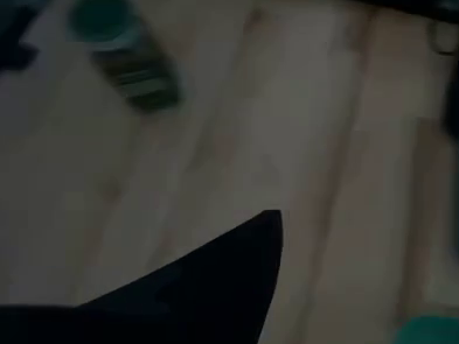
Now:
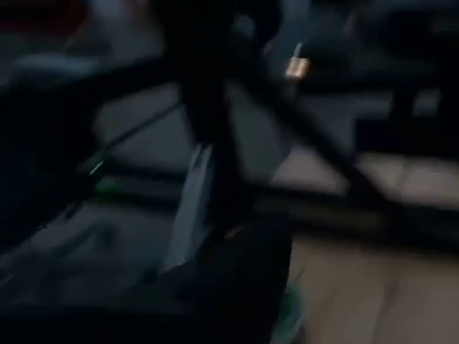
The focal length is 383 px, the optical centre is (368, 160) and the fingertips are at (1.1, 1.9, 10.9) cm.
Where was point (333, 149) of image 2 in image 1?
out of view
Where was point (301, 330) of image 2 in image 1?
[146, 38]
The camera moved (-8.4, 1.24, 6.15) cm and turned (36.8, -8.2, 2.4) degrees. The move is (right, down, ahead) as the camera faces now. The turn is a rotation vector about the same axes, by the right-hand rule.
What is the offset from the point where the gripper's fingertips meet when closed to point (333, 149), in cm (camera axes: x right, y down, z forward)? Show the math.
In image 1: out of view, so can't triangulate
Depth by eye ≈ 37.4 cm
Right of the camera = (x - centre x) · depth / focal length = (333 - 368) · 37.4 / 383 = -3.4 cm
Down from the camera = (y - centre y) · depth / focal length = (149 - 160) · 37.4 / 383 = -1.1 cm
Offset = (right, down, depth) - fingertips = (-3.4, -1.1, 37.4) - (1.1, 1.9, 10.9) = (-4.5, -3.0, 26.5) cm
Would the fingertips close on that exact spot? no
